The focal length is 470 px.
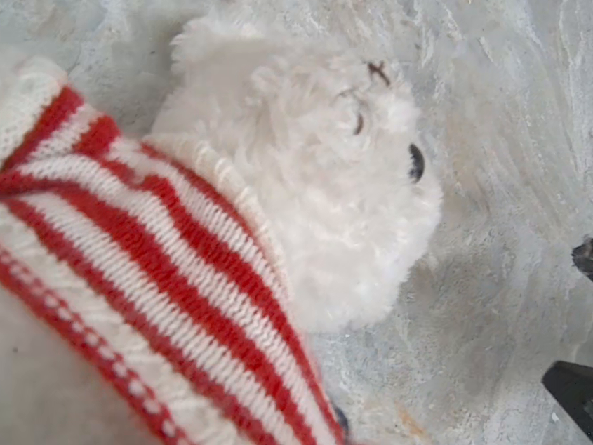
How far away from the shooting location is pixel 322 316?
16.8 cm

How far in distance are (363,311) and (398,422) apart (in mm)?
106

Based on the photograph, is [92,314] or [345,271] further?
[345,271]

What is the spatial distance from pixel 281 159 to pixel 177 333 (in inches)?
2.72

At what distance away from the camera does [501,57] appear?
1.318 feet

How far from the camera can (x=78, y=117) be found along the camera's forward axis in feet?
0.483

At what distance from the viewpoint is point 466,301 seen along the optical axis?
30.2 centimetres

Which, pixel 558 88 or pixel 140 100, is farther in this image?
pixel 558 88

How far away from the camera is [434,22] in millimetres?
368

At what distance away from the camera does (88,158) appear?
0.137 meters

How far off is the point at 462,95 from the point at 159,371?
12.83 inches

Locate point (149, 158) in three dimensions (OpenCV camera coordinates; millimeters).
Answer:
(-44, -17, 141)

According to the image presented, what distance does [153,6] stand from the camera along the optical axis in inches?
9.72

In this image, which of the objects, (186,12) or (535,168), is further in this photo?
(535,168)

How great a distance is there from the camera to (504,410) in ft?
0.962

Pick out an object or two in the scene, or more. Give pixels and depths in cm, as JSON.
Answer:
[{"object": "red-and-white striped sweater", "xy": [155, 269], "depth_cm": 11.3}]

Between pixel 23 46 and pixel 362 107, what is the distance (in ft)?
0.497

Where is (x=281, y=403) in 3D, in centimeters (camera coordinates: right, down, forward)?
(-0.4, 3.8, 10.2)
